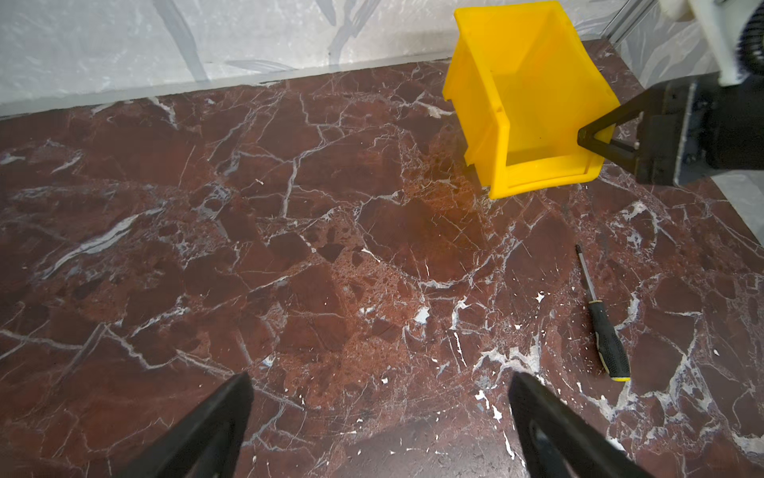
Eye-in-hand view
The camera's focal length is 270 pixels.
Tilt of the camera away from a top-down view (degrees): 22 deg
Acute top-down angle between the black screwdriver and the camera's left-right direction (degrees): 89 deg
